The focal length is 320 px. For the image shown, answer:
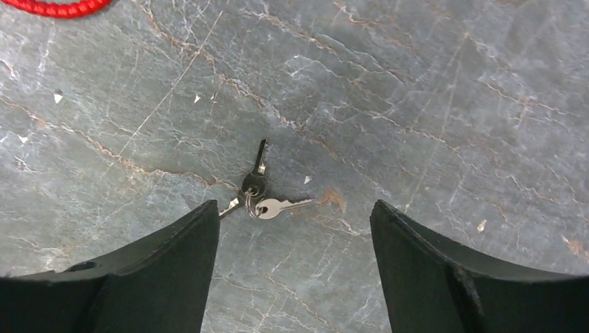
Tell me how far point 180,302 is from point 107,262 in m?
0.030

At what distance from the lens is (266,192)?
0.177 m

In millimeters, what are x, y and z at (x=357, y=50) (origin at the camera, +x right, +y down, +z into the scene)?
(32, -59, 164)

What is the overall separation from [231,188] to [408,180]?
0.109 meters

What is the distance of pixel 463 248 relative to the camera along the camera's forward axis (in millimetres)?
90

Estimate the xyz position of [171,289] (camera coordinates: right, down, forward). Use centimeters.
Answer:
(-3.5, 3.5, 9.1)

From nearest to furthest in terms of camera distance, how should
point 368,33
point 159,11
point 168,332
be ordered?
1. point 168,332
2. point 159,11
3. point 368,33

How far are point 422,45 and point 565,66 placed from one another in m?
0.108

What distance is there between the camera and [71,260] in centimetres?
16.3

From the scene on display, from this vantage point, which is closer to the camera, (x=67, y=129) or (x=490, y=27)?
(x=67, y=129)

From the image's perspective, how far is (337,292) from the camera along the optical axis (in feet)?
0.710

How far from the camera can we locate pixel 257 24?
0.148 m

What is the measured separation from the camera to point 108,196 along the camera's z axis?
157 mm

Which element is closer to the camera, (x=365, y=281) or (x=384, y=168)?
(x=384, y=168)

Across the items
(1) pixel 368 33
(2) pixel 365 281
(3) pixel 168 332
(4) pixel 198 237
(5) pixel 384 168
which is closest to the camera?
(3) pixel 168 332

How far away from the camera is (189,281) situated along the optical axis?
0.351 feet

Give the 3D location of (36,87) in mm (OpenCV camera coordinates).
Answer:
(-108, -33, 135)

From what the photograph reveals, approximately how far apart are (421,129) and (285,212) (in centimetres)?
9.5

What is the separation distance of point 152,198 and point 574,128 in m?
0.280

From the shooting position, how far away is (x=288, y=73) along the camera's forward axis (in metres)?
0.159

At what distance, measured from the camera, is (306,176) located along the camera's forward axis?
180 millimetres

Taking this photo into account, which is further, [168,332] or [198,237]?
[198,237]

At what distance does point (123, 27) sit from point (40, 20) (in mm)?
29
